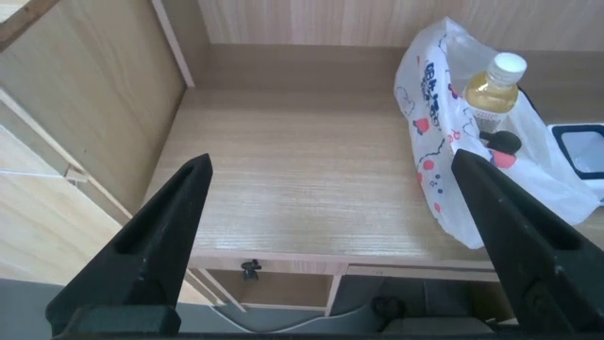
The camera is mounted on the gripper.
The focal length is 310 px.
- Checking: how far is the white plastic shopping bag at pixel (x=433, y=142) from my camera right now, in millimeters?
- The depth is 445 millimeters.
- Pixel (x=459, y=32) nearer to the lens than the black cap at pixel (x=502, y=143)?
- nope
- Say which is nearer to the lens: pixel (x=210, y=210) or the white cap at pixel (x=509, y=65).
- That would be the white cap at pixel (x=509, y=65).
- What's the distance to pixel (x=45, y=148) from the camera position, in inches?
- The camera is 12.9 inches from pixel (x=45, y=148).
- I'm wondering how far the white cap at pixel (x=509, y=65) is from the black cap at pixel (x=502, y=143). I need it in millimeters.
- My estimate is 94 millimeters.
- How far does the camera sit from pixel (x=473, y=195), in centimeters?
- The camera is 11.4 centimeters from pixel (x=473, y=195).
